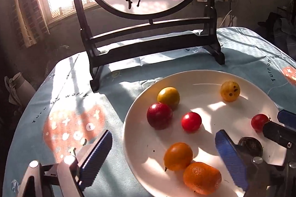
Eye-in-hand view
Do you think the dark brown fruit seen at (250,146) or the dark wooden screen stand seen at (154,42) is closer to the camera? Answer in a sentence.

Measured from the camera, the closer of the dark brown fruit seen at (250,146) and the dark wooden screen stand seen at (154,42) is the dark brown fruit.

In the real world, how wide is the small red tomato seen at (191,122)? Answer in a sentence.

The small red tomato seen at (191,122) has a width of 0.032 meters.

Estimate depth: the small red tomato seen at (191,122). Answer in a sentence.

The small red tomato seen at (191,122) is at a depth of 0.202 meters.

